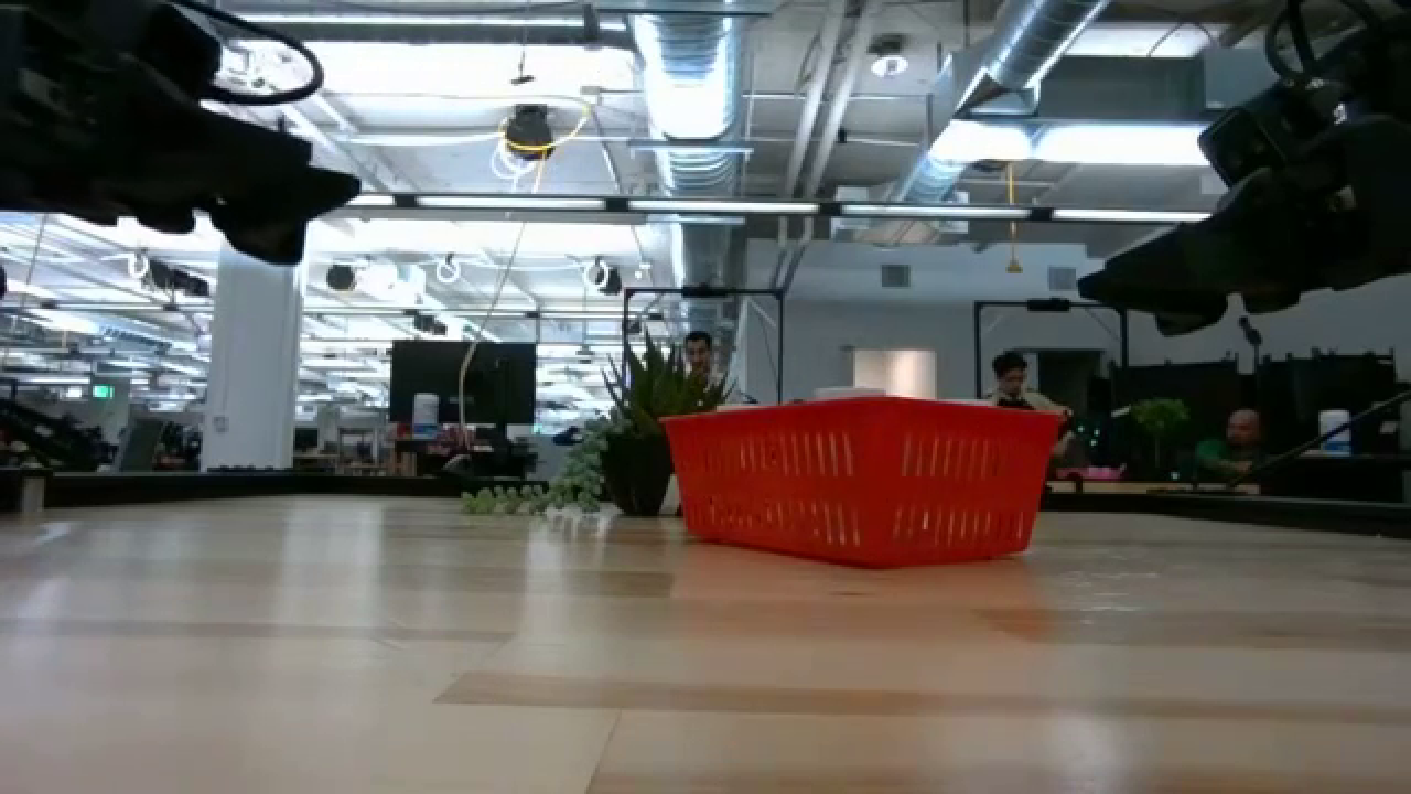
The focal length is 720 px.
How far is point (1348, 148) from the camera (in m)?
0.303
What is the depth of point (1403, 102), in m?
0.371
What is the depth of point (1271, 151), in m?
0.377
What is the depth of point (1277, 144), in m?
0.369
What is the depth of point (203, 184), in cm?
33.4
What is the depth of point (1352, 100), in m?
0.349
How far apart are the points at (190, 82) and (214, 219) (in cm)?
7.3
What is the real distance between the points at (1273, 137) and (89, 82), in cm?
56.4
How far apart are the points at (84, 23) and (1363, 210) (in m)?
0.591
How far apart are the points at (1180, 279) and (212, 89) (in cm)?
53.6
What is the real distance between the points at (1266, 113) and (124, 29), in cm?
57.2
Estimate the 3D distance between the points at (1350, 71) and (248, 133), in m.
0.528
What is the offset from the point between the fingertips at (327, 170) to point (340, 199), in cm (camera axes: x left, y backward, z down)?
0.4, -2.2, 0.8
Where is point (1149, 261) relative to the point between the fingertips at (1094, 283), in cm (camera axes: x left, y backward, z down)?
-1.4, 2.7, -0.7
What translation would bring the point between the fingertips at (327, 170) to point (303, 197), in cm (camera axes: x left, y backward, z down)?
2.5, -2.2, 0.7
